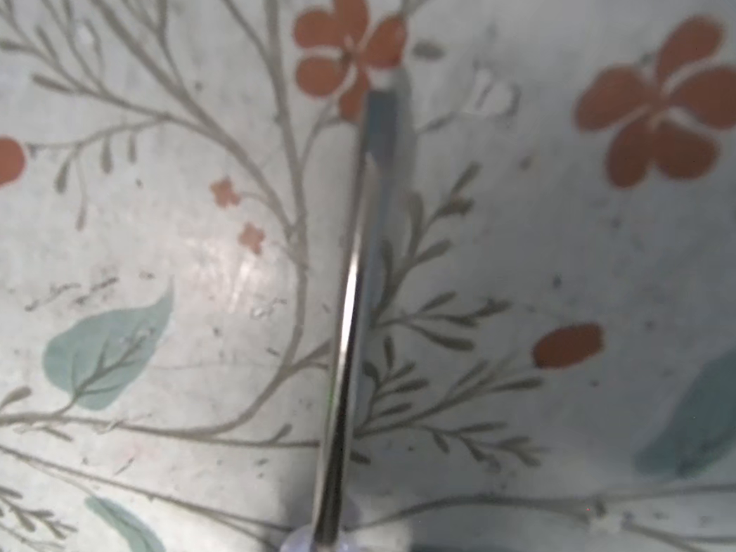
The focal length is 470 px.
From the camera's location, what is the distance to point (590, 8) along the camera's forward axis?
0.177ft

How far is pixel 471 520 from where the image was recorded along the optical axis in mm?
83

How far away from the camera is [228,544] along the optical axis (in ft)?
0.302

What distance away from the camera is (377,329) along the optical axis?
0.070 m

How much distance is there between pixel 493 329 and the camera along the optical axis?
2.71 inches

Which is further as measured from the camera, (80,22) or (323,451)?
(323,451)

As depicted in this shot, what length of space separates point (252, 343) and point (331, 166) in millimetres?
29

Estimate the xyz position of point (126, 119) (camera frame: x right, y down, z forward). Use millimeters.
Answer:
(-32, -19, 62)

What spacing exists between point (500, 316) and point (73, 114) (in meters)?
0.063

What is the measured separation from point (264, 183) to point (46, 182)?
1.26 inches

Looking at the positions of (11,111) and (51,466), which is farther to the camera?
(51,466)

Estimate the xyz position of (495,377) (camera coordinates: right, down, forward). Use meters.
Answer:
(0.019, 0.015, 0.072)

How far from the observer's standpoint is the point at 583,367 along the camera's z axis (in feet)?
0.230

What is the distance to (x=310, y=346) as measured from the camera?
0.072 metres

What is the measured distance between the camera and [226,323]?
72 mm

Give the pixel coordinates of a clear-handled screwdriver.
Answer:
[343,384]

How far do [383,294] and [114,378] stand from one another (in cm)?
4.9
